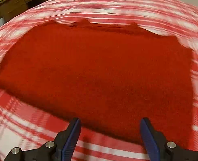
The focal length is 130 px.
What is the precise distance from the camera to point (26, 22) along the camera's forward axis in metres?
0.455

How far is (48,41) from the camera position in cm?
24.9

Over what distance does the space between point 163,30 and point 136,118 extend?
277 millimetres

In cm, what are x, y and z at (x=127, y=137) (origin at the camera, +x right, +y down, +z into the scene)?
(3.0, 6.1, 12.1)

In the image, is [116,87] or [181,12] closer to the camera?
[116,87]

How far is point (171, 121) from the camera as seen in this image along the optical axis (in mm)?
120

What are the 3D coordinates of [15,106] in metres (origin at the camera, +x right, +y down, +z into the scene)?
(-0.130, 0.039, 0.159)

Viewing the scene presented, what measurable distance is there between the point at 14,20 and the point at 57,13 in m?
0.301

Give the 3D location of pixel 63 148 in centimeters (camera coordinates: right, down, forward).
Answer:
(-2.4, 4.5, 7.2)

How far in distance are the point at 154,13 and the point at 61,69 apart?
1.392ft

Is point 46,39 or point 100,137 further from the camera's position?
point 46,39

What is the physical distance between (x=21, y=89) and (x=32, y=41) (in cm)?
12.8

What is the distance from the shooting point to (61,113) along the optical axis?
0.146 m

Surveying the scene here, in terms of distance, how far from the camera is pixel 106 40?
23.5cm

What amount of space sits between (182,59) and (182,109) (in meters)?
0.109

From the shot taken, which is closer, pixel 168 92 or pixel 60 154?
pixel 60 154

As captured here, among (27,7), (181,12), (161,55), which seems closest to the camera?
(161,55)

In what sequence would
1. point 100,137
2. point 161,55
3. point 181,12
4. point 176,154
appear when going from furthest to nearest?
1. point 181,12
2. point 161,55
3. point 100,137
4. point 176,154

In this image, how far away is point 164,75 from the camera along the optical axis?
0.531ft

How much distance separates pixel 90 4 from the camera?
1.678ft

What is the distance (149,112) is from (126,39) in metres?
0.163

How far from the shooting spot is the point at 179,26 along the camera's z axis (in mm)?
318

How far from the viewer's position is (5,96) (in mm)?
175
